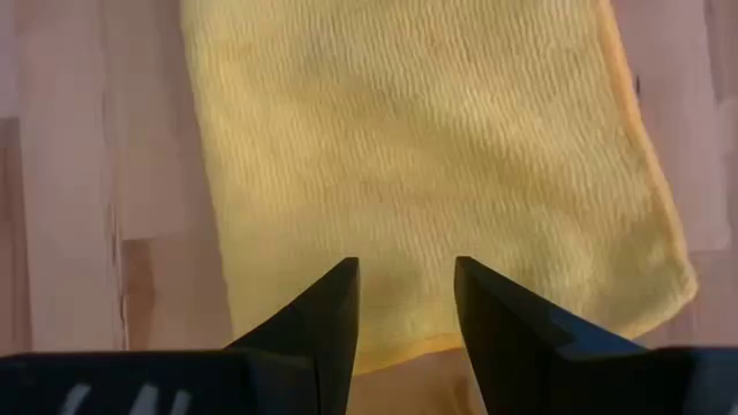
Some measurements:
Prompt: So how far away from us is the spot at (x=678, y=83) in this picture?
[A] 10.9 centimeters [B] 5.8 centimeters
Response: [A] 10.9 centimeters

Prompt: Give the depth of the spot at (x=288, y=272) relative to the camera.
[A] 12.2 centimeters [B] 6.1 centimeters [C] 24.7 centimeters [D] 50.0 centimeters
Response: [A] 12.2 centimeters

Prompt: What is the depth value of the spot at (x=264, y=146)?
[A] 4.1 centimeters [B] 12.2 centimeters [C] 7.1 centimeters [D] 21.1 centimeters
Response: [B] 12.2 centimeters

Prompt: What is the depth value of the spot at (x=471, y=180)?
[A] 11.5 centimeters [B] 6.8 centimeters [C] 2.4 centimeters [D] 4.0 centimeters
Response: [A] 11.5 centimeters

